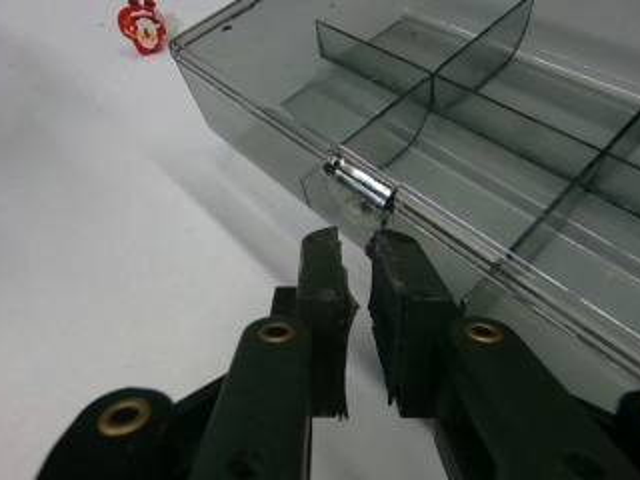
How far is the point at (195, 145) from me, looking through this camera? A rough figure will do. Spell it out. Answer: nineteen centimetres
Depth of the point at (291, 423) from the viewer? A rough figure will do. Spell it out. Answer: five centimetres
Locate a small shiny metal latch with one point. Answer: (359, 185)
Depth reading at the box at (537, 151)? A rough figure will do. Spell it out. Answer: fourteen centimetres
